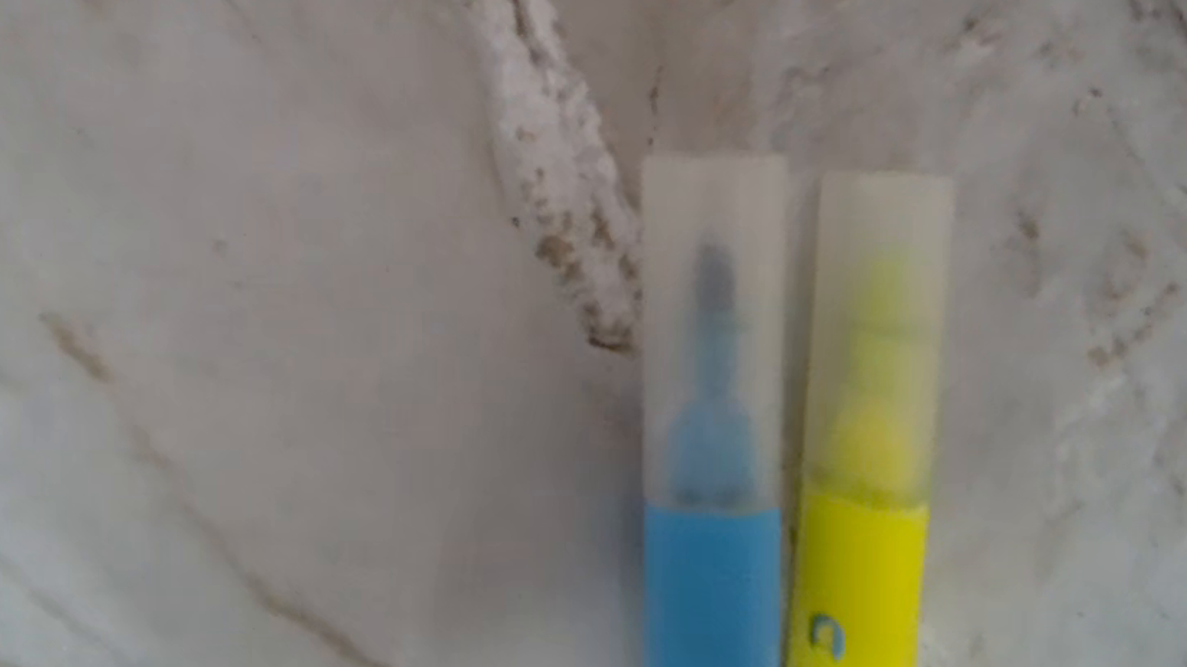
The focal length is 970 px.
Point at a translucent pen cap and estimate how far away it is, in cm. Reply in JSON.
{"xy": [712, 202], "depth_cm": 11.3}
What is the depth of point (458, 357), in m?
0.107
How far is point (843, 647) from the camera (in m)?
0.114
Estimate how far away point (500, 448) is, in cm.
11.0
